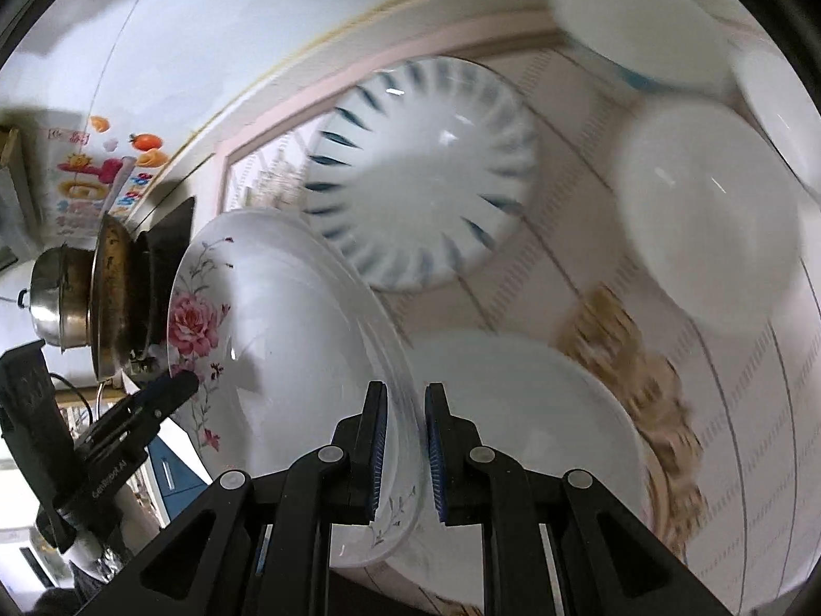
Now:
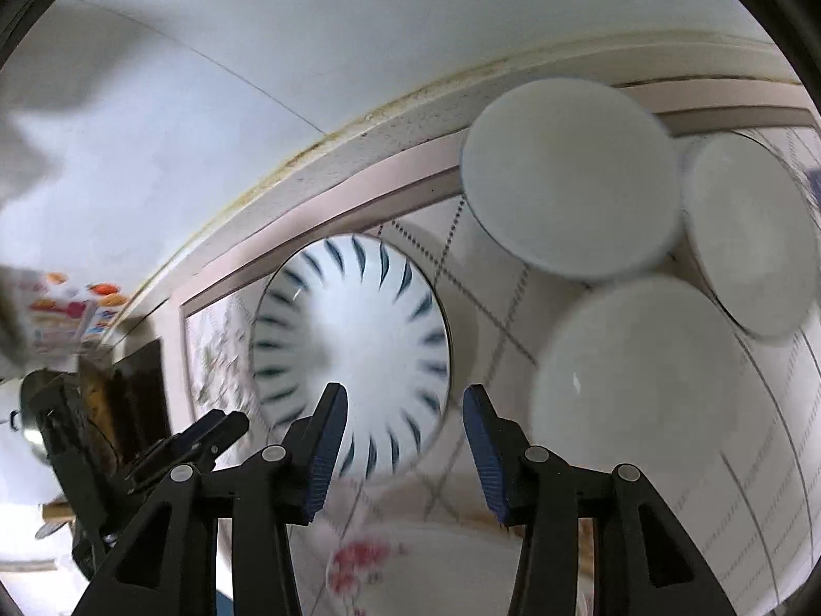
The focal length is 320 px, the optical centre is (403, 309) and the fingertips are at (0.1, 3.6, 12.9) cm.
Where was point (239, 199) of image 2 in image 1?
[321, 38]
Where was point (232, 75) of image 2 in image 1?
out of view
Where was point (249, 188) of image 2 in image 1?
[333, 28]
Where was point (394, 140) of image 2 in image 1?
[485, 0]
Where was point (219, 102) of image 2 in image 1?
out of view
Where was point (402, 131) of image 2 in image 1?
out of view
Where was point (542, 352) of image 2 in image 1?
[616, 167]
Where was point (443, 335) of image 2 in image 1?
[527, 141]
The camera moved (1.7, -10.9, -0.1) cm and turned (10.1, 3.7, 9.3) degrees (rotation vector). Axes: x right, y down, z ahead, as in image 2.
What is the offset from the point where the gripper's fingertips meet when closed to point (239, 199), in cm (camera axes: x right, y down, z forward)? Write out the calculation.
Match in image 1: (321, 38)
Lens distortion: too large to triangulate
Depth ~ 23.3 cm
Right of the camera ~ -13.9 cm
Down from the camera ~ -9.3 cm
From the fingertips = (right, down, depth) - fingertips = (-13.9, -9.3, 23.3) - (0.1, 3.6, 12.9) = (-14.0, -12.9, 10.4) cm
Between the fingers? no
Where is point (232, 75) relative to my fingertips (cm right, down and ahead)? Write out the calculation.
Match in image 1: out of view, so can't triangulate
Depth ~ 11.3 cm
Right of the camera ~ -8.8 cm
Down from the camera ~ -12.0 cm
From the fingertips = (right, down, depth) - fingertips = (-8.8, -12.0, 11.3) - (0.1, 3.6, 12.9) = (-8.9, -15.6, -1.6) cm
Between the fingers? no
